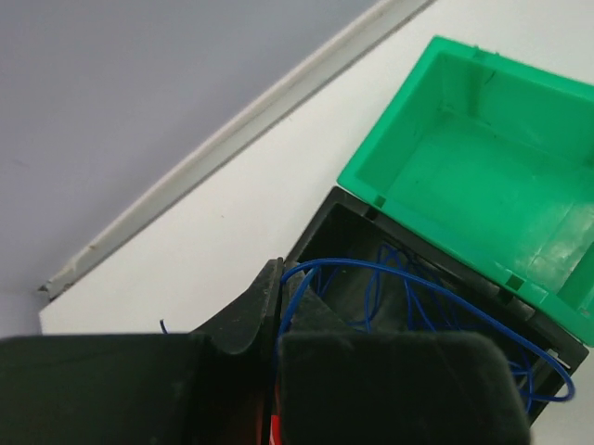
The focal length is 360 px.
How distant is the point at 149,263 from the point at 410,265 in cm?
28.6

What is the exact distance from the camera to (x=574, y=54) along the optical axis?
27.5 cm

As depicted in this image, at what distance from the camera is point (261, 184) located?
0.37 meters

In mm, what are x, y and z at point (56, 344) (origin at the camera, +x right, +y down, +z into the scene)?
(-22, 11, 33)

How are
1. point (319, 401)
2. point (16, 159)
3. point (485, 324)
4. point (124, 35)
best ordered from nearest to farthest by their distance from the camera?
point (319, 401) < point (485, 324) < point (124, 35) < point (16, 159)

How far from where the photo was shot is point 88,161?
0.36 m

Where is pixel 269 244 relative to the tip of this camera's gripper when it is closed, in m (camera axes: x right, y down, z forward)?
(-0.023, 0.000, 0.201)

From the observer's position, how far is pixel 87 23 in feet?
0.85

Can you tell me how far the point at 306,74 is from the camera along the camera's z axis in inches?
15.16

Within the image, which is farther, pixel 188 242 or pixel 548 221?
pixel 188 242

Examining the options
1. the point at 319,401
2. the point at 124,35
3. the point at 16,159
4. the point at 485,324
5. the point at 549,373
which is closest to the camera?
the point at 319,401

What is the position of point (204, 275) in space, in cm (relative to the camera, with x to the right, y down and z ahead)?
(-9.8, 5.0, 37.5)

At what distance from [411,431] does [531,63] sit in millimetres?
346

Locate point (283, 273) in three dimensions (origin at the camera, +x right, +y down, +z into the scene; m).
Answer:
(-0.005, 0.015, 0.124)

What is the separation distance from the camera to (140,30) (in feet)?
0.92

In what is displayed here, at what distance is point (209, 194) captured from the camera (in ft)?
1.29

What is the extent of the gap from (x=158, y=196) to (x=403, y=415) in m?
0.45

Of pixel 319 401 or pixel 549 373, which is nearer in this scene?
pixel 319 401

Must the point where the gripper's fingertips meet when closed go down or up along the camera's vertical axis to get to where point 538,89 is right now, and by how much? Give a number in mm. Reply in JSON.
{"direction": "up", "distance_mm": 99}

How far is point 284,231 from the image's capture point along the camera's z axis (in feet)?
1.14

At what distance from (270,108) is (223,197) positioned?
0.11 m

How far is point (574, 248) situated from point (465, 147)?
106 mm

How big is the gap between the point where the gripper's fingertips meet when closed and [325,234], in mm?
112

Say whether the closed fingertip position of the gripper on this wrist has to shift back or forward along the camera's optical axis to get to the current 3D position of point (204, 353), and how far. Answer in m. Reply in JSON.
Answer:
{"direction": "back", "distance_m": 0.111}

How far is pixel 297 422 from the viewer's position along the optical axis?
2.9 centimetres

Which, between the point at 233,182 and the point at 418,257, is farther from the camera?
the point at 233,182

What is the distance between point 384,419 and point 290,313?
2.41 inches
